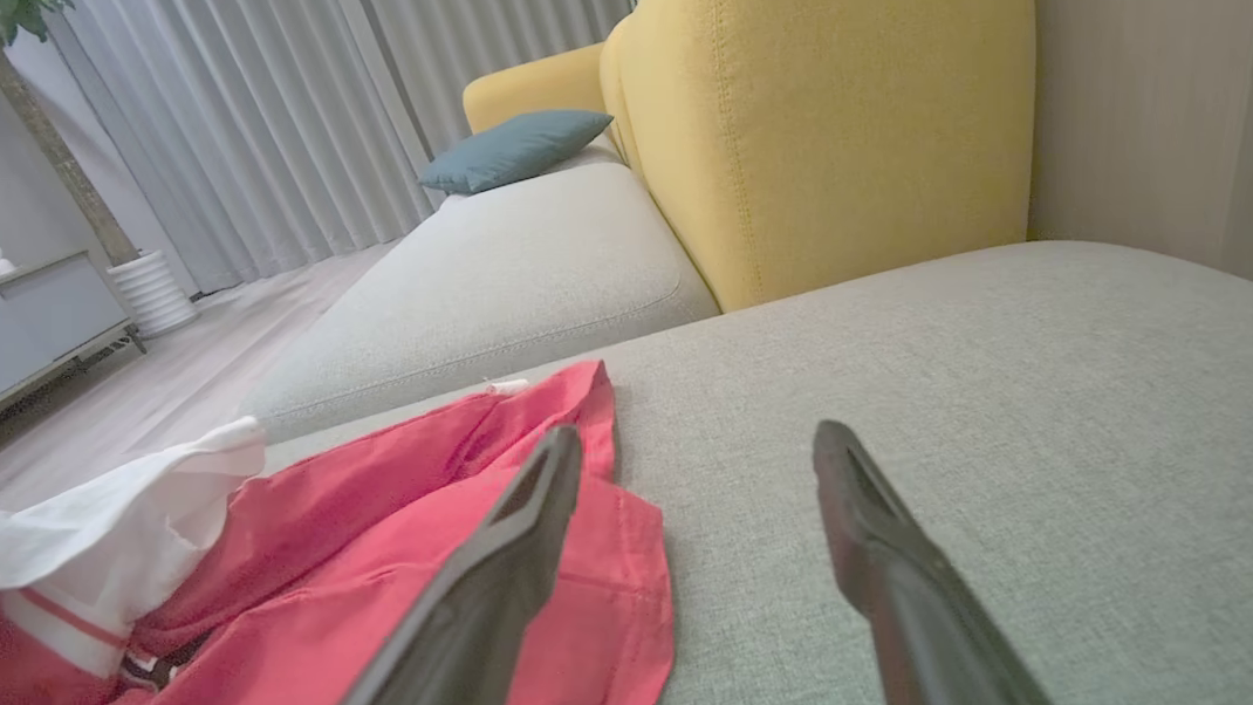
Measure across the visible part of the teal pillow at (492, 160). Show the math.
True size ≈ 54.9 cm
Endpoints: (430, 188), (600, 113)
Apparent size = sqrt((600 - 430)^2 + (188 - 113)^2) = 186 px
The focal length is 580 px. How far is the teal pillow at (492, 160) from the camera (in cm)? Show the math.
Distance = focal length * true size / apparent size = 580 * 54.9 / 186 = 171.2 cm
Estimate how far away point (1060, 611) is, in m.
0.173
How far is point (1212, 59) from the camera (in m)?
0.373
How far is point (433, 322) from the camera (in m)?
0.643
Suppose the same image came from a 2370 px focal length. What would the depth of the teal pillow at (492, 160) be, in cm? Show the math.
Distance = focal length * true size / apparent size = 2370 * 54.9 / 186 = 699.5 cm
